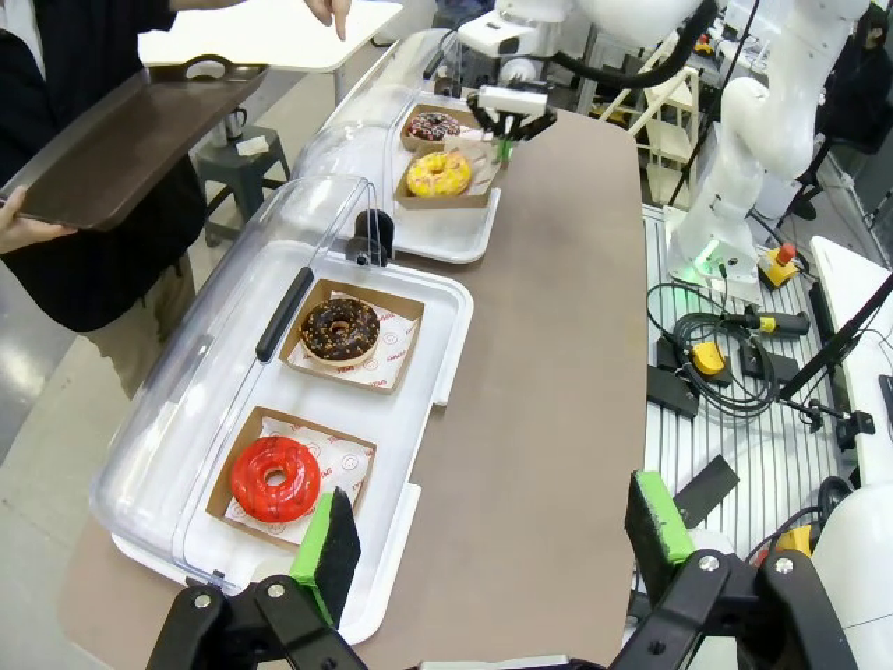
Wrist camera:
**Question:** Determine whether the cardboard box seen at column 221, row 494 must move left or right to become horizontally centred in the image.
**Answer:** right

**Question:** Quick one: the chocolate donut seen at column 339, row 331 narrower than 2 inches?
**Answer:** no

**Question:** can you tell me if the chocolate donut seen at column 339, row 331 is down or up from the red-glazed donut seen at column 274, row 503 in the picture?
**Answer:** up

